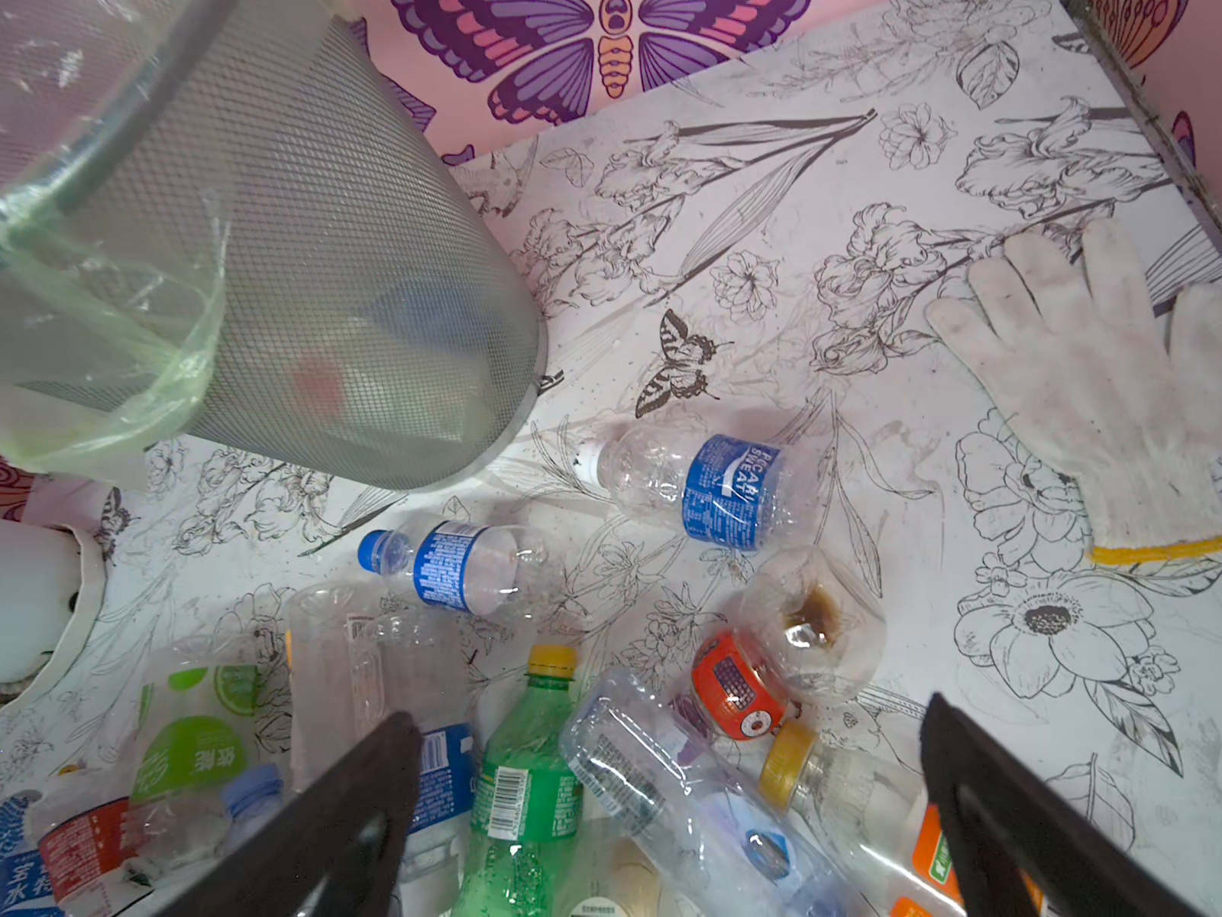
**Question:** A crop window is centered on the white glove. To re-center it on the green bottle seen at (528, 797), which way should it slide, right or left?
**Answer:** Left.

**Question:** If this photo were rotated a quarter turn anticlockwise, which part would the white glove end up in, top or bottom?
**Answer:** Top.

